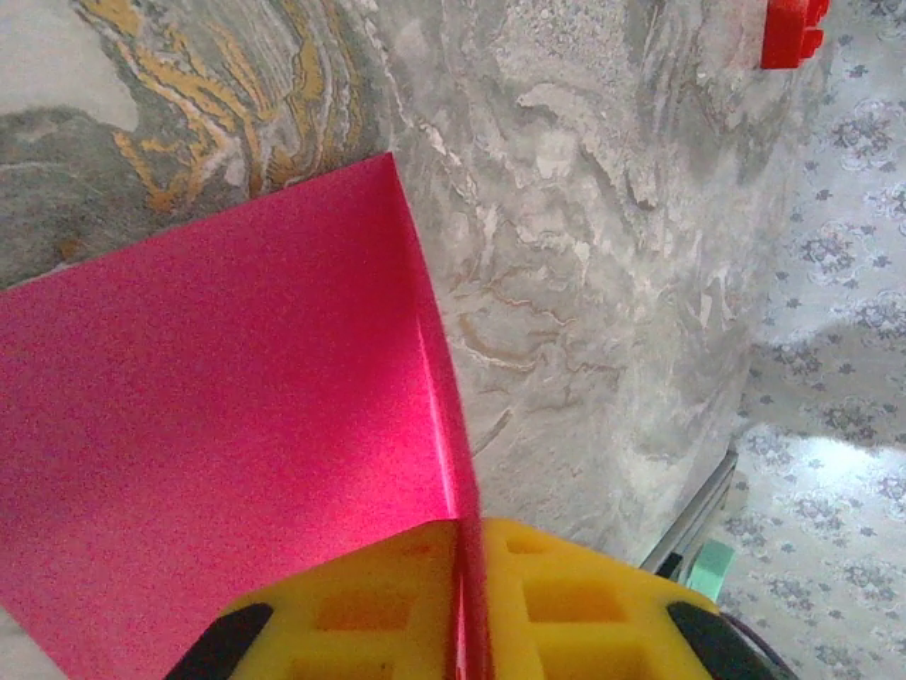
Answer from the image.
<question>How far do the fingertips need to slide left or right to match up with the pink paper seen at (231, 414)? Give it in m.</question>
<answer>0.044 to the left</answer>
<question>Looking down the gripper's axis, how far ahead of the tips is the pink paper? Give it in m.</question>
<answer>0.018</answer>
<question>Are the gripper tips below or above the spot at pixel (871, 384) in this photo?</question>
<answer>below</answer>
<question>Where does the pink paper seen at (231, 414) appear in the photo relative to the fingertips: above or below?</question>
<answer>above</answer>
